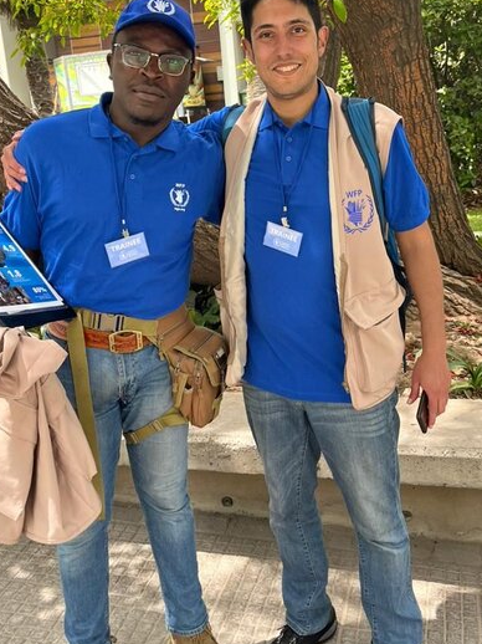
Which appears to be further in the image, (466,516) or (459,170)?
(459,170)

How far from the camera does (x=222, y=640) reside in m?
2.83

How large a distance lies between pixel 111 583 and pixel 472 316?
3.08 m

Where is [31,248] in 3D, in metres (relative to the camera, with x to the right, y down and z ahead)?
(-0.67, -0.24, 2.32)

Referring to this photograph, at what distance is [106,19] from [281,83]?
5.08 metres

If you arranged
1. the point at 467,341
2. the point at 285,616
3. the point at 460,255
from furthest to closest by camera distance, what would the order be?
1. the point at 460,255
2. the point at 467,341
3. the point at 285,616

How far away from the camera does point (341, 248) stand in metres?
2.13

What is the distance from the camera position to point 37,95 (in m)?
12.1

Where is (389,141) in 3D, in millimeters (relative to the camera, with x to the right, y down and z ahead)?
(452, -551, 2146)

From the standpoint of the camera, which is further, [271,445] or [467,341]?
[467,341]

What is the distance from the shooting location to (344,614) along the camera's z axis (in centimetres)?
290

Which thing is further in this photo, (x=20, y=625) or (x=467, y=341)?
(x=467, y=341)

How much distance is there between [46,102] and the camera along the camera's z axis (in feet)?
38.1

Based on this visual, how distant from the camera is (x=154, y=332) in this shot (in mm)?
2302

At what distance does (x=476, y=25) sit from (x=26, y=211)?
1124 centimetres

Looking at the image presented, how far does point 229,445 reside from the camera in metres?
3.30

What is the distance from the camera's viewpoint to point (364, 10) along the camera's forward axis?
5.03 meters

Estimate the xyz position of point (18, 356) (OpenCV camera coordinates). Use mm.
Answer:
(-613, 92, 1996)

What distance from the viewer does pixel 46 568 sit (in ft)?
10.9

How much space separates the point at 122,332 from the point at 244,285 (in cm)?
41

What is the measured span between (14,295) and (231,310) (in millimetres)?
671

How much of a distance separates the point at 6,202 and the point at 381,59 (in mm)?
3688

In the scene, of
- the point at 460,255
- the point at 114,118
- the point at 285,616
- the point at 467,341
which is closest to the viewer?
the point at 114,118
